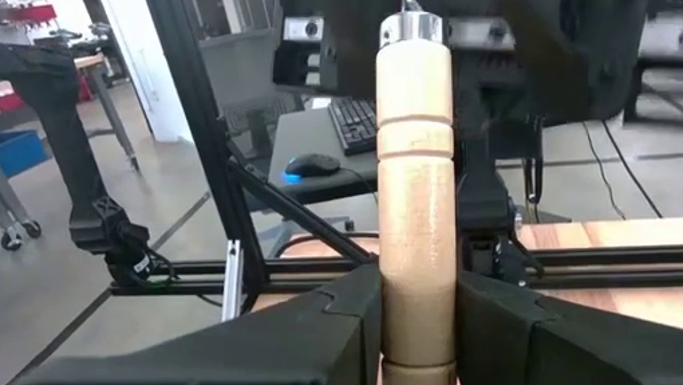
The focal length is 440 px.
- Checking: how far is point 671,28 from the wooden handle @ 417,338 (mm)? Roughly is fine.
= 127
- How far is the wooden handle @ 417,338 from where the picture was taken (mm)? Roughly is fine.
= 92
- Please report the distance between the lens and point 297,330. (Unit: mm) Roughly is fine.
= 55
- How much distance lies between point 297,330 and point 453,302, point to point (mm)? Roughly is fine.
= 50
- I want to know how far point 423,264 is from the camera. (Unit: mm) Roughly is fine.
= 93
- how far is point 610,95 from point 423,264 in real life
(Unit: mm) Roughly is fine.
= 92
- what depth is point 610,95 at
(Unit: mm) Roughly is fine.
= 133
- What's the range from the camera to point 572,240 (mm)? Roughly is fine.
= 687
